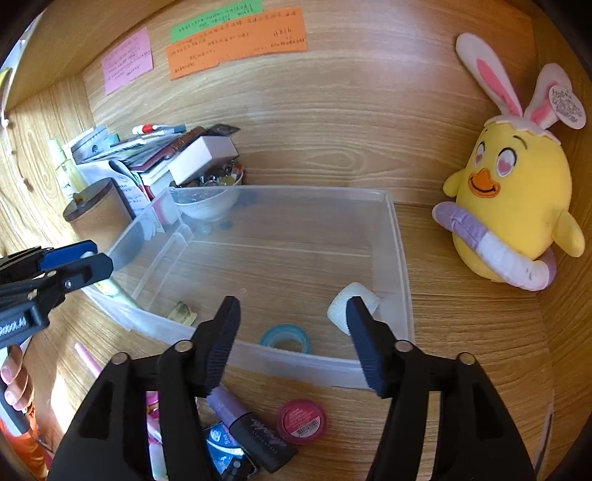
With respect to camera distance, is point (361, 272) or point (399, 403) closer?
point (399, 403)

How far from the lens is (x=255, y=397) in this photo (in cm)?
14.6

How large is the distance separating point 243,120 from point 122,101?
0.863ft

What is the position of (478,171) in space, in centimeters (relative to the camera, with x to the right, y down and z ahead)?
(18.4, -7.3, 16.0)

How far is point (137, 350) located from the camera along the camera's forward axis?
6.92 inches

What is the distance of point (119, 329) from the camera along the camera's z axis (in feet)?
0.632

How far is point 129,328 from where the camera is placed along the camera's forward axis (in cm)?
19.0

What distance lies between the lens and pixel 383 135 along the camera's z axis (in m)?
0.247

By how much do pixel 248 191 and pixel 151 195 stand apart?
155 millimetres

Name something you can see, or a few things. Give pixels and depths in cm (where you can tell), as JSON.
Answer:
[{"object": "red round tin", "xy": [302, 420], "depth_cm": 12.3}, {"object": "white roll", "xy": [340, 309], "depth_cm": 16.1}, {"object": "teal tape roll", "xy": [285, 335], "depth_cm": 16.6}, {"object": "clear plastic bin", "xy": [401, 259]}, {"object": "small brownish packet", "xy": [181, 313], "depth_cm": 18.9}, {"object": "purple-and-black tube", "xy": [251, 425], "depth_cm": 11.2}]

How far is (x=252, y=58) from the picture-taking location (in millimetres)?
212

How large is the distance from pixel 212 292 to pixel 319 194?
146mm

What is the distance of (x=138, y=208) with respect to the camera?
0.931 ft

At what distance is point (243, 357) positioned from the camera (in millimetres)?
127

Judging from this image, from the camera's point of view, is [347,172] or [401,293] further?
[347,172]

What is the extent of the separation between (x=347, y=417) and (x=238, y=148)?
34.3 cm

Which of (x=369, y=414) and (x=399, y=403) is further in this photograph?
(x=369, y=414)

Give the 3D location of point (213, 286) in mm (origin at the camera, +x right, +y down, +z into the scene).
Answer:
(-83, 43, 231)
